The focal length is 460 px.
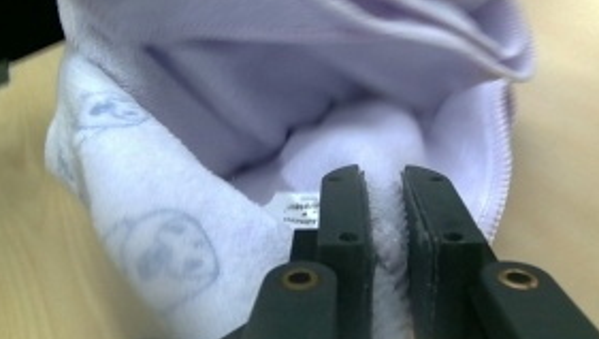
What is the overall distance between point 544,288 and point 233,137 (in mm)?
143

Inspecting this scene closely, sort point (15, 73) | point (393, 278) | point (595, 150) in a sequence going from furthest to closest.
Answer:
point (15, 73)
point (595, 150)
point (393, 278)

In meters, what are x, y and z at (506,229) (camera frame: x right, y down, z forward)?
(0.097, 0.028, 0.207)

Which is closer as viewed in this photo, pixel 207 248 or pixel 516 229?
pixel 207 248

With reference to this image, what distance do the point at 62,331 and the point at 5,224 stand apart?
10.2 cm

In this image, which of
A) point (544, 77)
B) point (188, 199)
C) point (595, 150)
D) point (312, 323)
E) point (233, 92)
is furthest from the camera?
point (544, 77)

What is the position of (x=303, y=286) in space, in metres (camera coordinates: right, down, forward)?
(0.001, 0.017, 0.068)

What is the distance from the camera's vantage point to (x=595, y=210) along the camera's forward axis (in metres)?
0.203

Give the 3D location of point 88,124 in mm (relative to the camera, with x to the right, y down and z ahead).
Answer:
(-63, -13, 145)

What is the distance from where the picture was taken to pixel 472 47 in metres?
0.163

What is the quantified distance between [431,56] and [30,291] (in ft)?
0.749

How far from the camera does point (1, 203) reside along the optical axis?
0.307m

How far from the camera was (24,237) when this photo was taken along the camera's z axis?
279 mm

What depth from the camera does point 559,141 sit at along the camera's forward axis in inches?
9.35

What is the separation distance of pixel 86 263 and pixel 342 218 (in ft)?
0.686

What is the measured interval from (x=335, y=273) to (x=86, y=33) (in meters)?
0.137

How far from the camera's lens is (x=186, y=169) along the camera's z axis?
0.130m

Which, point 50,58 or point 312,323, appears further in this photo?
point 50,58

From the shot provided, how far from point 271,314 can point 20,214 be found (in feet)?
0.938

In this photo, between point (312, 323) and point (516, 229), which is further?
point (516, 229)

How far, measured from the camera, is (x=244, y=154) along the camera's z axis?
0.192 metres

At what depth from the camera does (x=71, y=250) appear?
262mm

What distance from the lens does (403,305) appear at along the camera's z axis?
8.7cm
